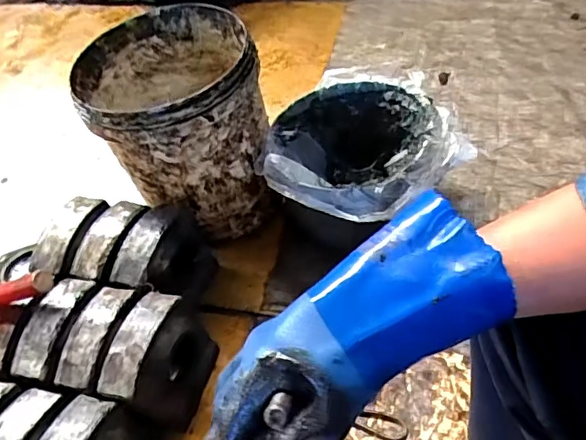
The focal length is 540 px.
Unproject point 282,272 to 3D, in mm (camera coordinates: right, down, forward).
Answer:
(-18, 100, 1040)

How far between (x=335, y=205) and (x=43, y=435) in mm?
492

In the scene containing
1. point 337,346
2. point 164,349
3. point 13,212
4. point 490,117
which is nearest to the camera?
point 337,346

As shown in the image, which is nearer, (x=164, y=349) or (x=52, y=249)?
(x=164, y=349)

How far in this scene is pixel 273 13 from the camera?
135.8 cm

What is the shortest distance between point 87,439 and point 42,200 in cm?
67.1

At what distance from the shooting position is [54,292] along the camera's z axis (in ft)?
2.756

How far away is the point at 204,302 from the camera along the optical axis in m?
0.954

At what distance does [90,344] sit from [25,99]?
90.1 centimetres

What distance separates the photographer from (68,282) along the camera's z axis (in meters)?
0.850

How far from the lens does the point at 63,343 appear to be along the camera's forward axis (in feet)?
2.571

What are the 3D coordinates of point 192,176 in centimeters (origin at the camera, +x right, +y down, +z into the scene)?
(-16.1, -7.1, 89.8)

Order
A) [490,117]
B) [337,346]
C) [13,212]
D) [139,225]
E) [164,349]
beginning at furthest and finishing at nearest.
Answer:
[13,212]
[490,117]
[139,225]
[164,349]
[337,346]

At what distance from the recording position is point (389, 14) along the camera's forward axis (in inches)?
48.44

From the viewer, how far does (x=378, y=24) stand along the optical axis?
1239 millimetres

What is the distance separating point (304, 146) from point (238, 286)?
0.279m

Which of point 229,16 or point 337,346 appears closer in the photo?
point 337,346

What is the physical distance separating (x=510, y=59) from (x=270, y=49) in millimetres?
571

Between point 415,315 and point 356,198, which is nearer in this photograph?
point 415,315

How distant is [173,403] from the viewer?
32.06 inches

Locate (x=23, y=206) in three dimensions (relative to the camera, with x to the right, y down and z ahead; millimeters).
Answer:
(-574, -30, 1218)

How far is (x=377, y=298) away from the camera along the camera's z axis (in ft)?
1.093

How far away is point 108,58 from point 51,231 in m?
0.312
